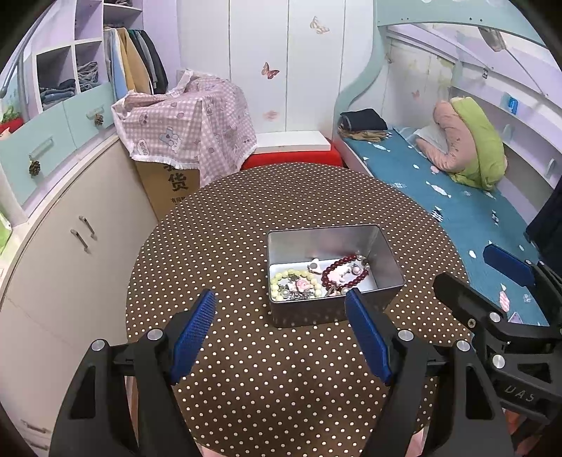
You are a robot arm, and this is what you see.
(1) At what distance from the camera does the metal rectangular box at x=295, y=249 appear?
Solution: approx. 28.3 centimetres
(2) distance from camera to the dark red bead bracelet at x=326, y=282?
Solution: approx. 27.6 centimetres
